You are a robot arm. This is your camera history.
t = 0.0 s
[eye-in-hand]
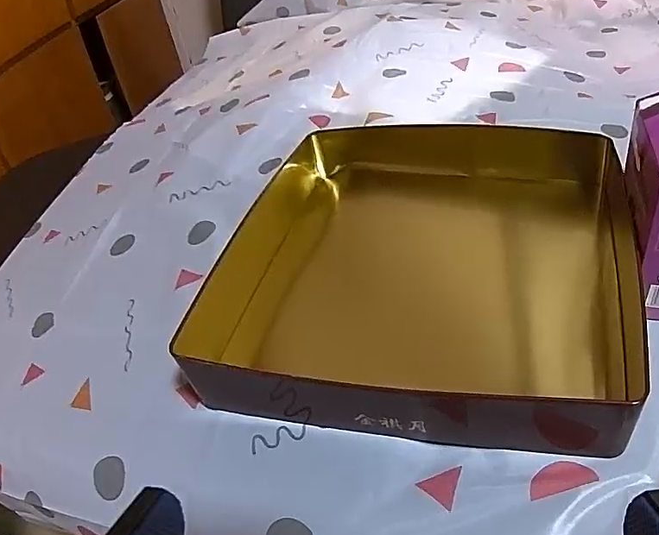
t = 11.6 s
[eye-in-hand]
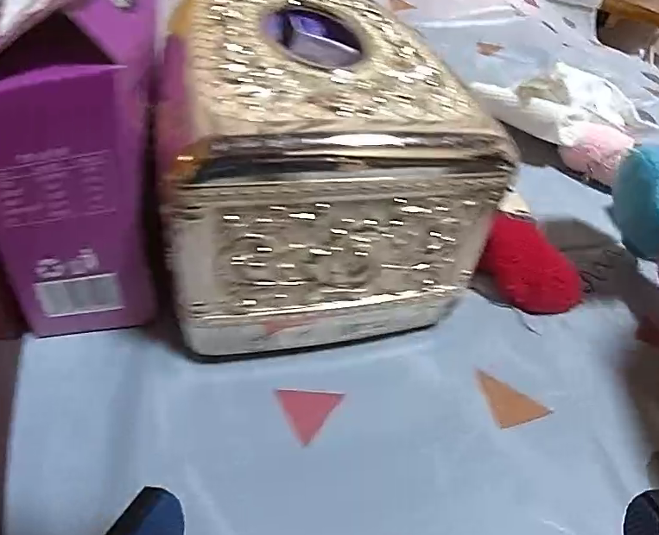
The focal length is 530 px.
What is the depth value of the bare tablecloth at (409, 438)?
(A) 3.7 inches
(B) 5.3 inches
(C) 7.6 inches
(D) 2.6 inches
C

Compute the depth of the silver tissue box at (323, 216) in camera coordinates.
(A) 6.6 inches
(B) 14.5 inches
A

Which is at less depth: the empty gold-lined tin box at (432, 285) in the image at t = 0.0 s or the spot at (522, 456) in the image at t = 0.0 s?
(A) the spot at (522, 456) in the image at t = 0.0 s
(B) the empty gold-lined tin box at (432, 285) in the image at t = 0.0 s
A

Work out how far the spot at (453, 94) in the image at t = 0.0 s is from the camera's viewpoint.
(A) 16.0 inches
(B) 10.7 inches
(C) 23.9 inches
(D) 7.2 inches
C

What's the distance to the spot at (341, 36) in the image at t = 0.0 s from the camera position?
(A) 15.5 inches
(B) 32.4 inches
B

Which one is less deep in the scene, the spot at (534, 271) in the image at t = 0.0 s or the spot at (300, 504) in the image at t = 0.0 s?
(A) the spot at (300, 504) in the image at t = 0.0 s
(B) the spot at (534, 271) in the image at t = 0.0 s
A

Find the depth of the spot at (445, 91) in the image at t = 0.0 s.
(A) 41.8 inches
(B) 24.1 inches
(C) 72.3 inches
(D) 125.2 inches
B

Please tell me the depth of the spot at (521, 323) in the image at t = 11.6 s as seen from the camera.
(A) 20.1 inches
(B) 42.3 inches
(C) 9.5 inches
C

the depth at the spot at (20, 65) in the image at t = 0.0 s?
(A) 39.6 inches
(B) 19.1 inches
A

